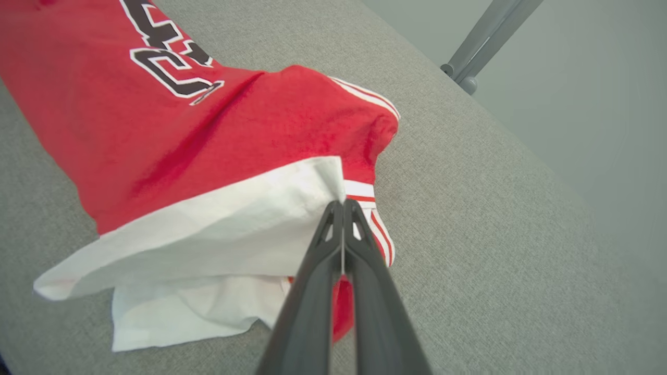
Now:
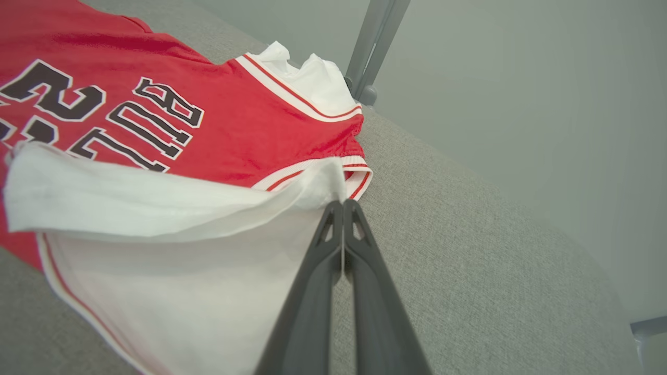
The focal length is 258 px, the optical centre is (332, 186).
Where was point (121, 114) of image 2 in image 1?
moved
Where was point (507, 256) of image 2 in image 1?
[606, 288]
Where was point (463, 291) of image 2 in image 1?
[566, 311]
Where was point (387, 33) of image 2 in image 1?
[509, 26]
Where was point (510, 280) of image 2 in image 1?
[605, 311]
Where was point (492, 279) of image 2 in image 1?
[591, 306]
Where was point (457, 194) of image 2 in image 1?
[569, 218]
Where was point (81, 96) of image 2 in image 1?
moved
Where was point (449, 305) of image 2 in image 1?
[553, 320]
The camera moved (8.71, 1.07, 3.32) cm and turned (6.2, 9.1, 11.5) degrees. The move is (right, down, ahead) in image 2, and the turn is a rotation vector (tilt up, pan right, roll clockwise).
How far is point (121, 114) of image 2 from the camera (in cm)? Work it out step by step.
In image 1: it moved, so can't triangulate
Depth ≈ 18.8 cm
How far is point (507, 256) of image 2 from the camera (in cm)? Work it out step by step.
In image 1: (606, 288)
Lens distortion: too large to triangulate
Depth ≈ 25.2 cm
